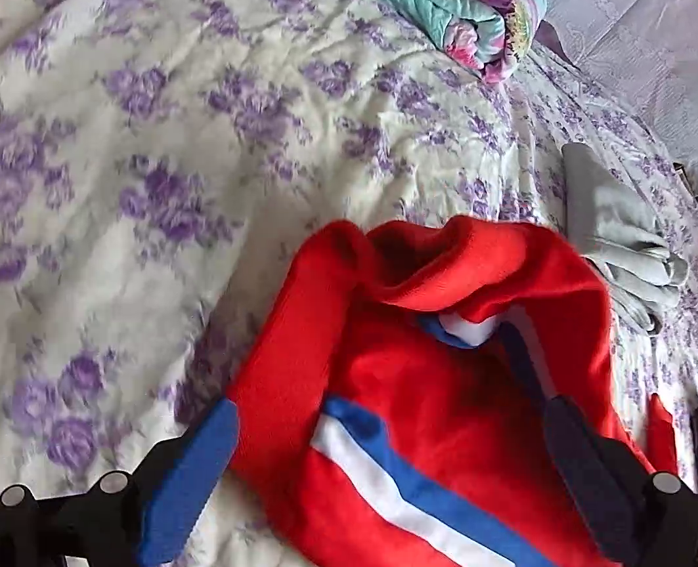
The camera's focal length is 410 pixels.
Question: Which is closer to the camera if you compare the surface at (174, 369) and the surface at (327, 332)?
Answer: surface at (174, 369)

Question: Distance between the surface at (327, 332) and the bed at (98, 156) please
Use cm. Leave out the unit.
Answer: 14

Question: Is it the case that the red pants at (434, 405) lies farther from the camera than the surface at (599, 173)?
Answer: no

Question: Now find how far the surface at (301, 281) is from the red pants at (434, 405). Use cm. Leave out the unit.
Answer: 8

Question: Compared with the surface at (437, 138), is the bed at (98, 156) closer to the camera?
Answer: yes

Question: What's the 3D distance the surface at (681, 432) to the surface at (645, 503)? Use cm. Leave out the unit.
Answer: 65

